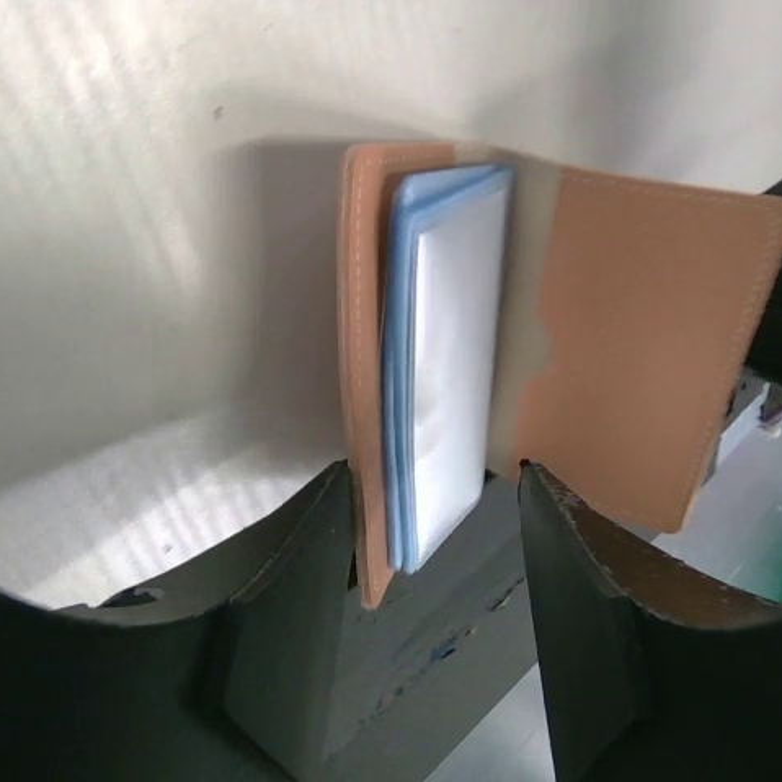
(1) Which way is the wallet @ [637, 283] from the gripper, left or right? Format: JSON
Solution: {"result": "right"}
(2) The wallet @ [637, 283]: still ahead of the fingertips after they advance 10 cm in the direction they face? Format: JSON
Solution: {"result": false}
